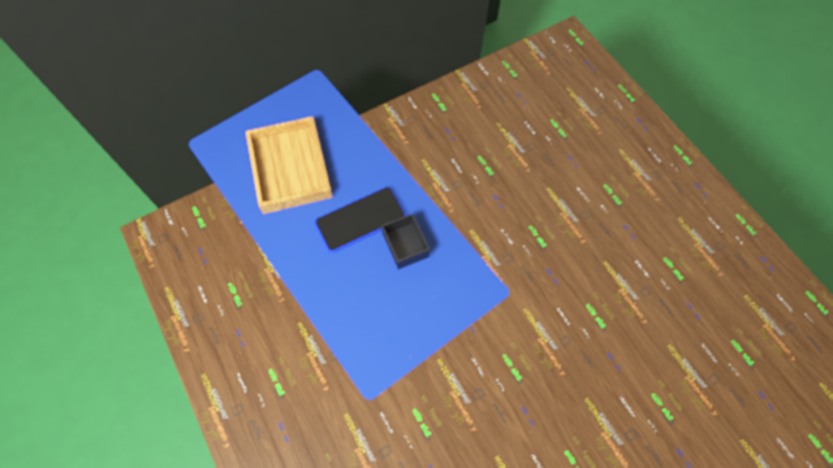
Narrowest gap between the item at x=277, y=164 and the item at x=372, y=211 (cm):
2.8 centimeters
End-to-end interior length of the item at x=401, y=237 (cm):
6.8 centimeters
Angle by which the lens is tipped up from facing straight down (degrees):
24 deg
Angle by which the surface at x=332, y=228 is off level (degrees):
0 deg
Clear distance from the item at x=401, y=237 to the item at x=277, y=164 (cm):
11.9 centimeters
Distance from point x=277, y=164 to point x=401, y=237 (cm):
27.6 centimeters
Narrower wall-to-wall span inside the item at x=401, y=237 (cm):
5.4 centimeters
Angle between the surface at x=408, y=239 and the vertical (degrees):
90 deg
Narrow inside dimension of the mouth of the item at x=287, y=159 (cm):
11.5 centimeters
